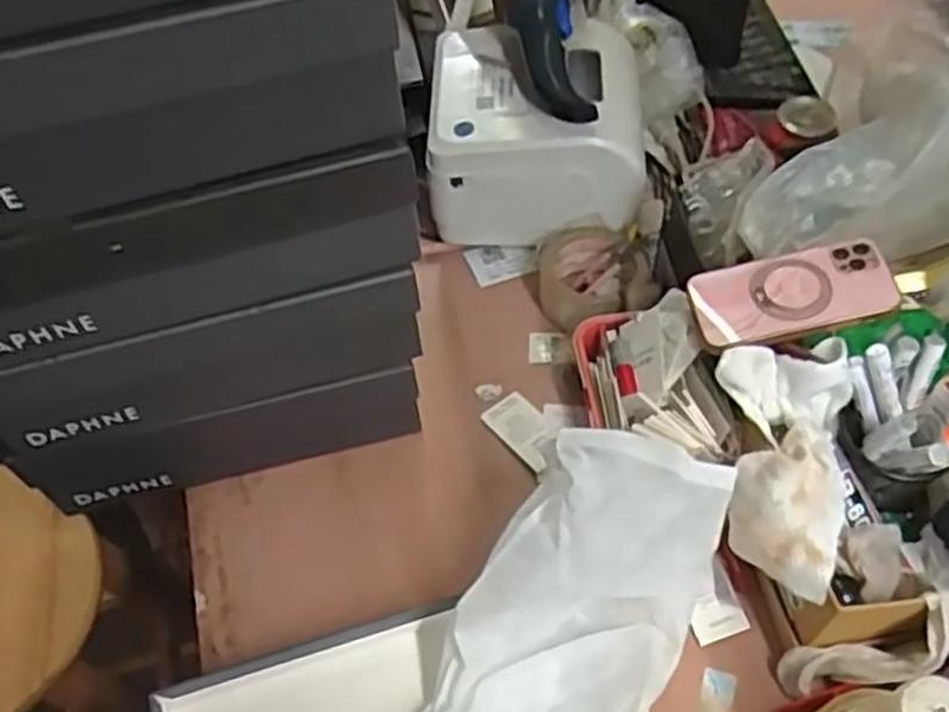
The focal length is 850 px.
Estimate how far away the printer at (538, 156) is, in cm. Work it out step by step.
Edges: (500, 29), (500, 247)
True size ≈ 20.8 cm
Size in pixels = 247 - 29 = 218 px
Distance from the camera = focal length × true size / size in pixels = 850 × 20.8 / 218 = 81.1 cm
